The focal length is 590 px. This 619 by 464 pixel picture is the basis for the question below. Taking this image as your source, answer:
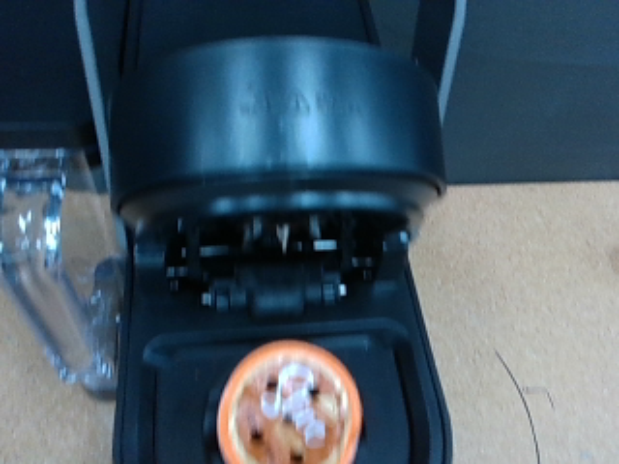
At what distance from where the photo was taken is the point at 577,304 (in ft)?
1.884

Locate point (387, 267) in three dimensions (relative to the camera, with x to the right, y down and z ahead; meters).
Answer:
(0.028, 0.015, 0.244)

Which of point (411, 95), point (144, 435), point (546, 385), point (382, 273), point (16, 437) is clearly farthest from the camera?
point (546, 385)

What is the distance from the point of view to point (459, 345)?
1.761ft

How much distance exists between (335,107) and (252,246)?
0.301 feet

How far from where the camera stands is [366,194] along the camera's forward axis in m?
0.157

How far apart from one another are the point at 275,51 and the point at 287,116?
0.016 m

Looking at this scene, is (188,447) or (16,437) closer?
(188,447)

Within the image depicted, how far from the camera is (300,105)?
14.6 cm

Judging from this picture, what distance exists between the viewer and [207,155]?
147mm

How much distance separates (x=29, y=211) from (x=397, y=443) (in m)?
0.178

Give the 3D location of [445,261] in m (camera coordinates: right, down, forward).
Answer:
(0.126, 0.030, 0.587)

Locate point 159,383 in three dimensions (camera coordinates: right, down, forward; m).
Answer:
(-0.060, 0.058, 0.225)

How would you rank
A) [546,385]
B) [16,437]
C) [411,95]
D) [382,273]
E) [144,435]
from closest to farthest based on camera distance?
1. [411,95]
2. [144,435]
3. [382,273]
4. [16,437]
5. [546,385]

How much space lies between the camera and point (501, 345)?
54.1cm

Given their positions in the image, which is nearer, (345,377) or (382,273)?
(345,377)

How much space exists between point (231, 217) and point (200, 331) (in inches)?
3.52

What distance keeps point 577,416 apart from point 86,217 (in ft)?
1.423

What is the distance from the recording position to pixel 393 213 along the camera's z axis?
169mm

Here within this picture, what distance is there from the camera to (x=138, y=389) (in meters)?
0.215

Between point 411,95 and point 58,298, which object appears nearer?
point 411,95

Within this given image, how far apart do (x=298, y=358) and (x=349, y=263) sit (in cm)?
5.1

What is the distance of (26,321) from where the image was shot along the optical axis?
0.280 meters
